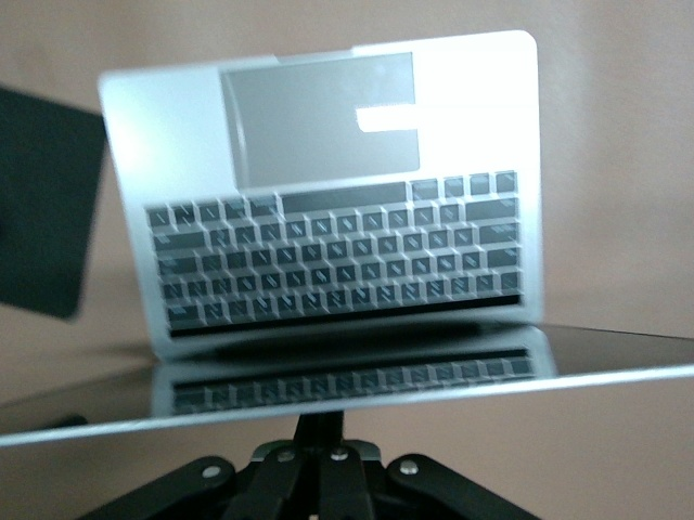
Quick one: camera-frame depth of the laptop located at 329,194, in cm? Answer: 30.5 cm
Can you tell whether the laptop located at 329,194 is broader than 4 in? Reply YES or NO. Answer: YES
